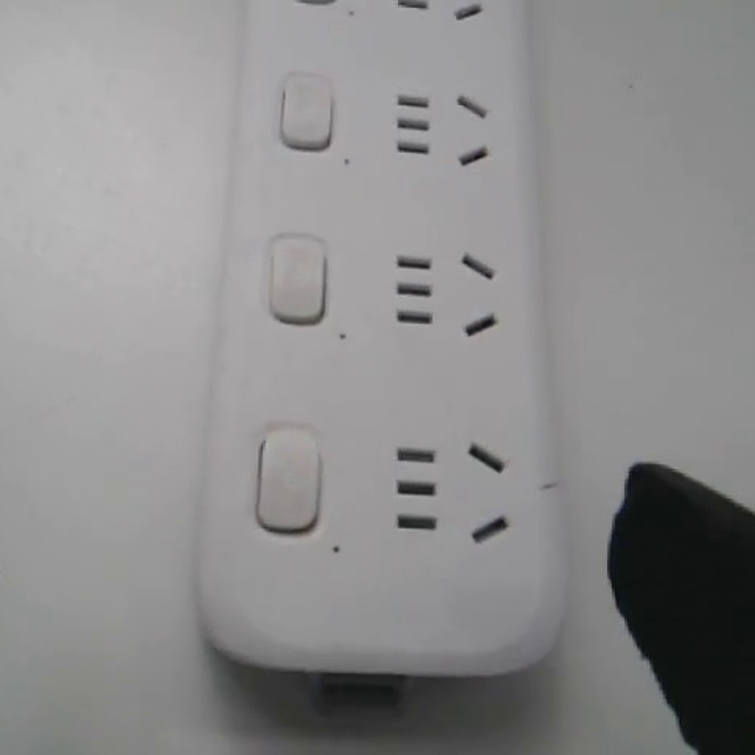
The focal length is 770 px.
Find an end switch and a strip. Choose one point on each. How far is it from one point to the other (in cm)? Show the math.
End switch: at (287, 480), depth: about 14.6 cm
Strip: at (384, 395), depth: about 15.5 cm
Difference in the image plane: about 2.5 cm
Depth difference = 15.5 - 14.6 = 0.9 cm
Distance = sqrt(difference in the image plane^2 + depth difference^2) = sqrt(2.5^2 + 0.9^2) = 2.7 cm
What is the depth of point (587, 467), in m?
0.19
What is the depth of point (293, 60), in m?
0.18
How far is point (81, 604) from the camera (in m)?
0.16
